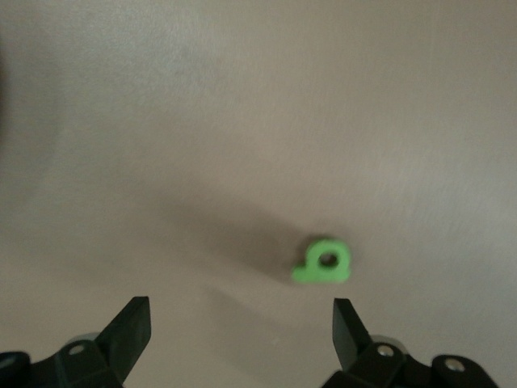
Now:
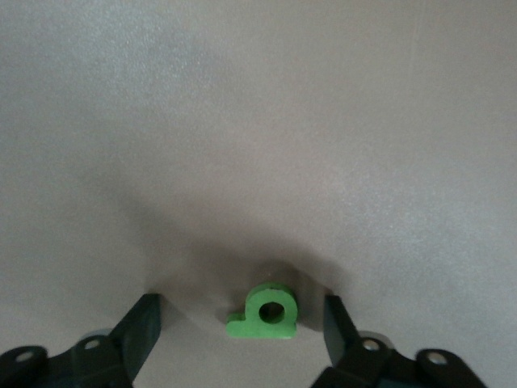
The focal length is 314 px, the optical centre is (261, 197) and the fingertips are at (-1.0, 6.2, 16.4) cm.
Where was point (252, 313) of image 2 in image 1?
[312, 262]
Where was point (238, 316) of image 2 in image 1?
[300, 265]
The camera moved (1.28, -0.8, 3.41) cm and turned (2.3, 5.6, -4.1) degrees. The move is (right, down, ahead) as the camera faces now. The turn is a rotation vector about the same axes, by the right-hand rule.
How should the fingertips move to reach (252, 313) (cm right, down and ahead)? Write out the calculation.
In image 1: (312, 262)
Lens distortion: small
Without the rotation = (312, 262) rotated by (-2.3, -5.6, 4.1) degrees = (276, 277)
Parallax in y = 277 - 313 = -36 px
Pixels from centre = 277 - 197 = 80 px
Depth = (focal length · move down - pixels from centre · move ahead) / parallax = (314 · (-0.8) - 80 · 3.41) / (-36) = (-251.2 - 272.8) / (-36) = -524 / (-36) = 14.6 cm
Right of the camera = (x - centre x) · depth / focal length = (252 - 261) · 14.6 / 314 = -0.4 cm
Down from the camera = (y - centre y) · depth / focal length = (313 - 197) · 14.6 / 314 = 5.4 cm
From the fingertips = (right, down, depth) - fingertips = (-0.4, 5.4, 14.6) - (-1.0, 6.2, 16.4) = (0.6, -0.8, -1.8) cm
Between the fingers? yes
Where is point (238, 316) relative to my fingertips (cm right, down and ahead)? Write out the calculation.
In image 1: (300, 265)
Lens distortion: small
Without the rotation = (300, 265) rotated by (-2.3, -5.6, 4.1) degrees = (264, 279)
Parallax in y = 279 - 316 = -37 px
Pixels from centre = 279 - 197 = 82 px
Depth = (focal length · move down - pixels from centre · move ahead) / parallax = (314 · (-0.8) - 82 · 3.41) / (-37) = (-251.2 - 279.62) / (-37) = -530.82 / (-37) = 14.3 cm
Right of the camera = (x - centre x) · depth / focal length = (238 - 261) · 14.3 / 314 = -1.0 cm
Down from the camera = (y - centre y) · depth / focal length = (316 - 197) · 14.3 / 314 = 5.4 cm
From the fingertips = (right, down, depth) - fingertips = (-1.0, 5.4, 14.3) - (-1.0, 6.2, 16.4) = (0.0, -0.8, -2.1) cm
Between the fingers? yes
